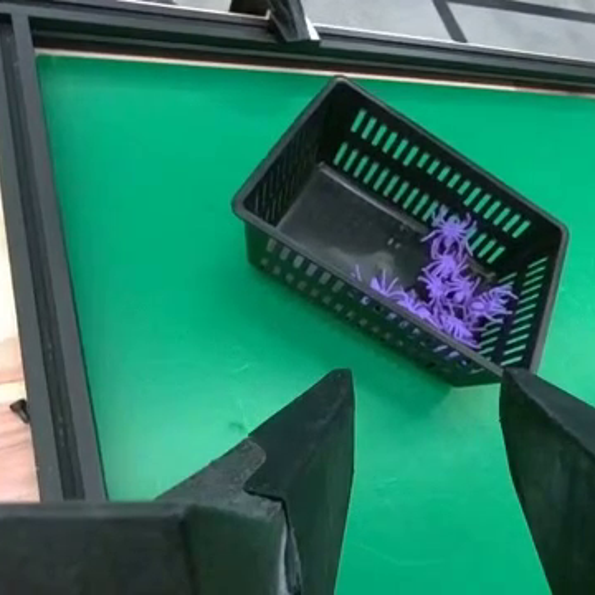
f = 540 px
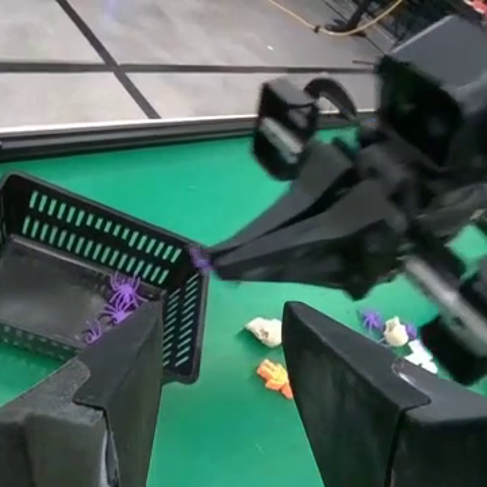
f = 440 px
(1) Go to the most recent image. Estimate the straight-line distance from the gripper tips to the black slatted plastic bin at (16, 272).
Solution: Estimated at 24.6 cm.
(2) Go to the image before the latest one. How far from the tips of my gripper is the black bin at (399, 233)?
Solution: The black bin at (399, 233) is 21.2 cm away.
